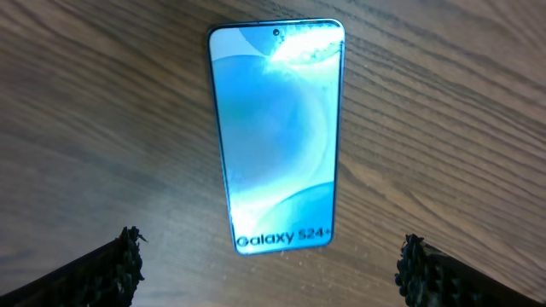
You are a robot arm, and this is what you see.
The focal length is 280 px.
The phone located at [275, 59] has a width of 7.5 centimeters.
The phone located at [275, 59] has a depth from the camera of 15.5 centimeters.
